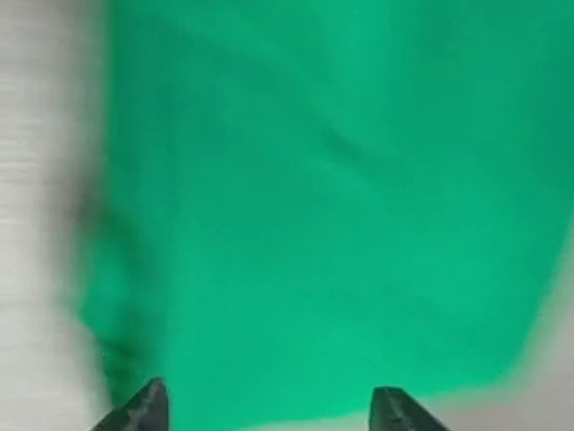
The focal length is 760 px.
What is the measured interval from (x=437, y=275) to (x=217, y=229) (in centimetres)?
11.3

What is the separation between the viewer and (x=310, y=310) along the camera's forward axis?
0.327m

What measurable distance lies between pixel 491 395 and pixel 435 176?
15.2 centimetres

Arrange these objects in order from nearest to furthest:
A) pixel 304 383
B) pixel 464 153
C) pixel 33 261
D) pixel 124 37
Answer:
pixel 124 37 < pixel 33 261 < pixel 464 153 < pixel 304 383

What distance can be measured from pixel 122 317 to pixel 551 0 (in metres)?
0.208

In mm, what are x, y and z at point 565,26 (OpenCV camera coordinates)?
(112, -75, 312)

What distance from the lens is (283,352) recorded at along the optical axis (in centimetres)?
33.4

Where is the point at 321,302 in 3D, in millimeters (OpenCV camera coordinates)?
(15, 38, 328)

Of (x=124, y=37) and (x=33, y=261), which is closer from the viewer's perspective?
(x=124, y=37)

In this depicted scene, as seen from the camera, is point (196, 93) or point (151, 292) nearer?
point (196, 93)

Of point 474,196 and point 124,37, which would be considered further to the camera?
point 474,196

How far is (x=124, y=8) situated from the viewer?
249 millimetres

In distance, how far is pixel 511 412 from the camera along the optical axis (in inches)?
16.60

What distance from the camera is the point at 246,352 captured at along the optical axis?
326 millimetres

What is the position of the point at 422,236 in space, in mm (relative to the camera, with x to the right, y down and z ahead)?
(59, 10, 332)

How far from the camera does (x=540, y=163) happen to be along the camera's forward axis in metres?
0.341

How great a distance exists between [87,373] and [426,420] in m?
0.218

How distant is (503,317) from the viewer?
1.249 ft

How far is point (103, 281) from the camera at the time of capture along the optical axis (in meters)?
0.285

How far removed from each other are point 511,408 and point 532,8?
22.5 centimetres

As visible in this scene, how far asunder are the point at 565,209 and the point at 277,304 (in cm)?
14.9

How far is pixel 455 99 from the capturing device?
307 mm

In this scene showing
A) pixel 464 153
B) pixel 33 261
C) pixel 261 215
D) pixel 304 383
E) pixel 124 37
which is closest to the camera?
pixel 124 37
